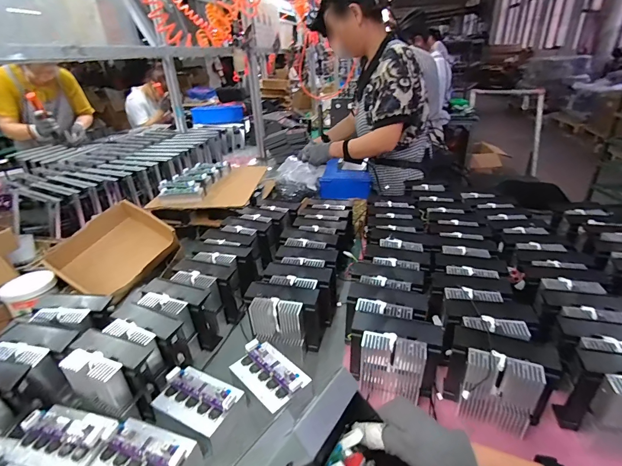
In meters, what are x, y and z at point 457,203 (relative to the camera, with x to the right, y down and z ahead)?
(0.391, -0.079, 0.911)

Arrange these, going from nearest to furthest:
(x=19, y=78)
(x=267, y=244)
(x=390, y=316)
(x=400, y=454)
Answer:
(x=400, y=454)
(x=390, y=316)
(x=267, y=244)
(x=19, y=78)

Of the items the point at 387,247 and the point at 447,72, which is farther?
the point at 447,72

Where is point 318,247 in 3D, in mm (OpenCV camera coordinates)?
(17, 32, 755)

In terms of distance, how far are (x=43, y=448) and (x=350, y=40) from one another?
1267 mm

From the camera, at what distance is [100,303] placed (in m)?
0.618

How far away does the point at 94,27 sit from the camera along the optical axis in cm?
75.1

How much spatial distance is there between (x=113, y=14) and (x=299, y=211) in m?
1.274

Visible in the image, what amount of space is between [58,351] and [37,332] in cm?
5.4

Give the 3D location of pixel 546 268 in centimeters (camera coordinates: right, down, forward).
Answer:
(44.8, 6.7, 65.1)

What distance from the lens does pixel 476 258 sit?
68.6 centimetres

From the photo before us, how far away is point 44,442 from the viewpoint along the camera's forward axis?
46.8cm

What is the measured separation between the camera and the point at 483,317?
54.1cm

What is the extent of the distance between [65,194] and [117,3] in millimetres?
924

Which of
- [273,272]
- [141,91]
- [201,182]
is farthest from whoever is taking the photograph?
[141,91]

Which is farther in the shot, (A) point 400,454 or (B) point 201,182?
(B) point 201,182

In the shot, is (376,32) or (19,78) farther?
(19,78)

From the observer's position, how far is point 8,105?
67.49 inches

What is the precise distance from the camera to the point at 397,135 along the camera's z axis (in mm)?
1100

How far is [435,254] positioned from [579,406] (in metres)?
0.325

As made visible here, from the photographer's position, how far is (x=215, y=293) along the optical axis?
2.211 ft

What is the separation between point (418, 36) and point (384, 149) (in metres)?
1.355

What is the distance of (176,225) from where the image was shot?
1.037m
